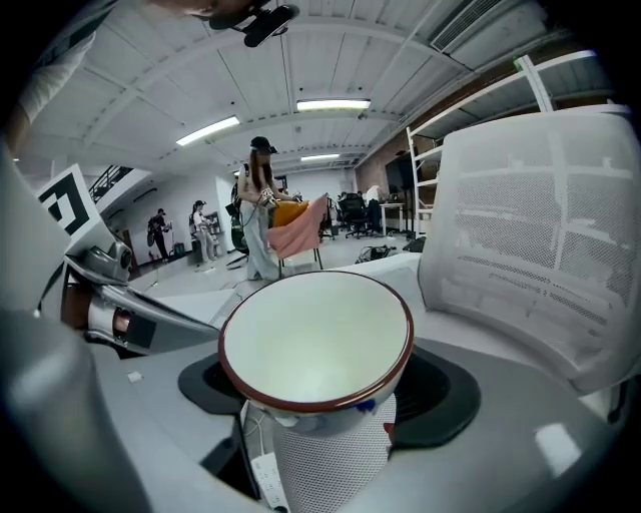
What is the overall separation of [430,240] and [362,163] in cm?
590.9

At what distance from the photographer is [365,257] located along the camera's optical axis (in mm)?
1833

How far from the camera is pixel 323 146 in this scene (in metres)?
4.19

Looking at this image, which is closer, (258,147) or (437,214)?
(437,214)

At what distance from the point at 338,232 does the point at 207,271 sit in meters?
3.43

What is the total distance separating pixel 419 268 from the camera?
309 millimetres

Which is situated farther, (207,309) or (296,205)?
(296,205)

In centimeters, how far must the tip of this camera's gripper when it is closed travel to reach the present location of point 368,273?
20.3

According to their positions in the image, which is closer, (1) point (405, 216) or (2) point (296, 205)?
(2) point (296, 205)

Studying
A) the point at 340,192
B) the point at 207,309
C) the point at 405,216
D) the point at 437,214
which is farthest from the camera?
the point at 340,192

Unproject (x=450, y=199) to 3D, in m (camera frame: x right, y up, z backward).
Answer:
(0.267, 0.123, -0.243)

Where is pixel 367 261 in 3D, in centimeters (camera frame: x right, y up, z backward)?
(54.9, -1.9, -174.3)

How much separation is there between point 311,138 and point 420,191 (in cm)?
319.9

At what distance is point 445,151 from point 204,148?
15.317 feet

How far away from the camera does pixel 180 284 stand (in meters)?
1.99

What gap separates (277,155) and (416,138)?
3.95 metres

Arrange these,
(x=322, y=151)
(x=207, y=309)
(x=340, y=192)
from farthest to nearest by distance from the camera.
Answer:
(x=340, y=192), (x=322, y=151), (x=207, y=309)

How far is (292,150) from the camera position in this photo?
165.31 inches

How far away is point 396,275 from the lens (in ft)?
1.02

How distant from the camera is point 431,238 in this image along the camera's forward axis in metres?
0.28

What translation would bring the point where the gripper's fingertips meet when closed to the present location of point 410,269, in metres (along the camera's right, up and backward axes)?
(0.212, 0.031, -0.210)

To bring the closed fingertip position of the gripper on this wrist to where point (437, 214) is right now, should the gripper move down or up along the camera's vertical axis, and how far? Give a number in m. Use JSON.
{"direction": "up", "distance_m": 0.147}

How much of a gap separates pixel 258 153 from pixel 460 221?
61.81 inches

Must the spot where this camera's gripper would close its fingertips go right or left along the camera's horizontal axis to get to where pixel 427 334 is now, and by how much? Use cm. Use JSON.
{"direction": "right", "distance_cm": 22.4}

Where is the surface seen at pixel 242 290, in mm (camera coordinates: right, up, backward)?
(-857, -338, -1549)

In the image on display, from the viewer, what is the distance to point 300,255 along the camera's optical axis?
8.595ft

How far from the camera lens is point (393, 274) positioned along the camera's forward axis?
30.6 cm
